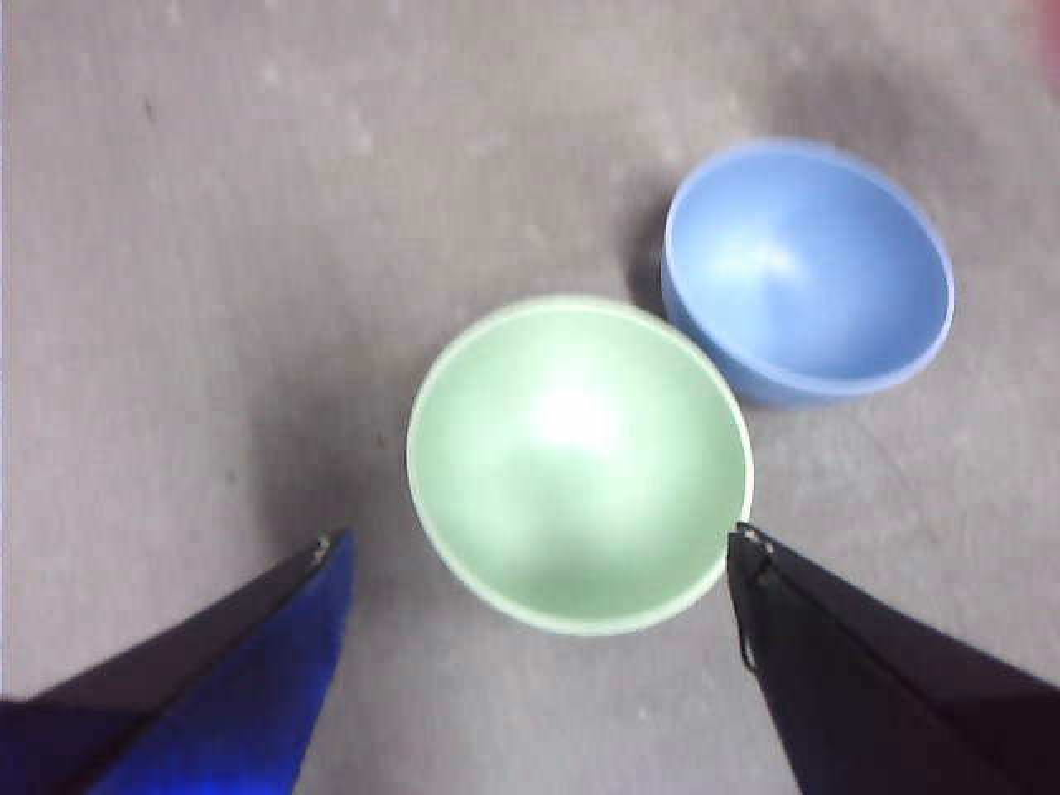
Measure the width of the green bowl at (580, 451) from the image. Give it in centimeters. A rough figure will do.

15cm

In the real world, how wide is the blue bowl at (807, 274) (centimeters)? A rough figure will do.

15cm

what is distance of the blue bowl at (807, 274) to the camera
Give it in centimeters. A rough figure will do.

45cm

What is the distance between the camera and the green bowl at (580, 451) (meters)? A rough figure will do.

0.40m

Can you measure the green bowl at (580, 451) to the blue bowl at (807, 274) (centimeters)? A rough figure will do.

18cm

